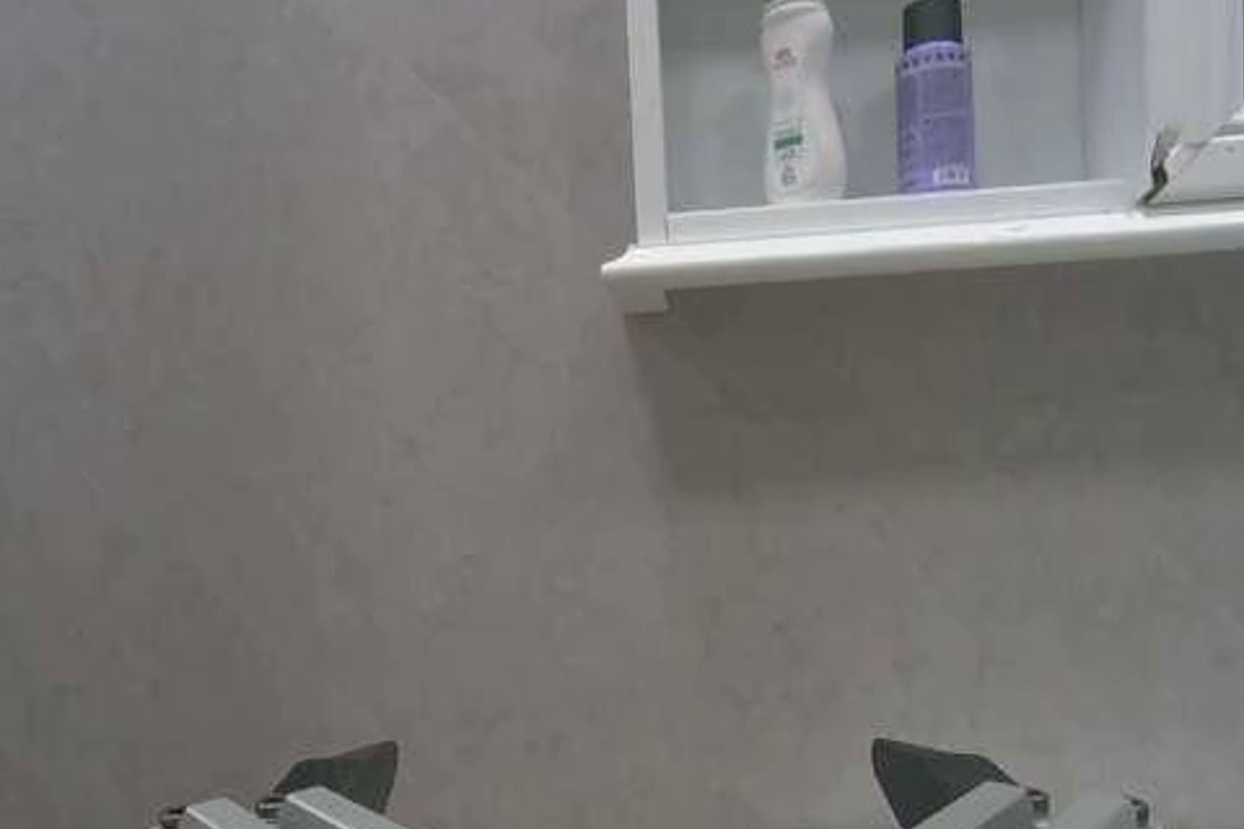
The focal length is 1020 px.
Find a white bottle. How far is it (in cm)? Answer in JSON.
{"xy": [796, 34], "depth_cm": 57.8}
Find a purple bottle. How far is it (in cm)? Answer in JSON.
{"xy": [934, 71], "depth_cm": 58.9}
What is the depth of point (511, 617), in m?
0.71
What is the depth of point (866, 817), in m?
0.69
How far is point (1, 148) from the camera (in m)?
0.73
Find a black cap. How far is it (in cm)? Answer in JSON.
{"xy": [929, 19], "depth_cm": 59.2}
